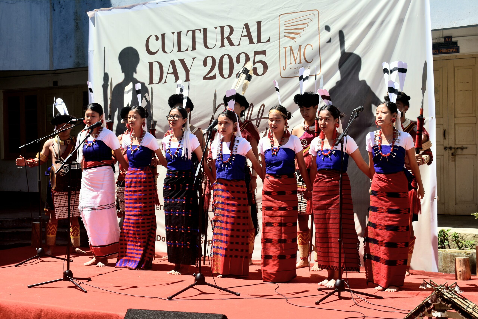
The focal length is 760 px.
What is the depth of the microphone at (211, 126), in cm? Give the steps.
Edge pixels: (217, 119), (207, 132)
True size across the view ≈ 15.0 cm
Size in pixels = √((217 − 207)² + (132 − 119)²) = 16 px
Distance from the camera = focal length × true size / size in pixels = 760 × 15.0 / 16 = 712.5 cm
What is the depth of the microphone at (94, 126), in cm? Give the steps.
Edge pixels: (84, 130), (102, 122)
True size across the view ≈ 16.4 cm
Size in pixels = √((102 − 84)² + (130 − 122)²) = 20 px
Distance from the camera = focal length × true size / size in pixels = 760 × 16.4 / 20 = 623.2 cm
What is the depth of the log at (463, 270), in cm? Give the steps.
Edge pixels: (462, 257), (462, 280)
True size across the view ≈ 20.8 cm
Size in pixels = 280 − 257 = 23 px
Distance from the camera = focal length × true size / size in pixels = 760 × 20.8 / 23 = 687.3 cm
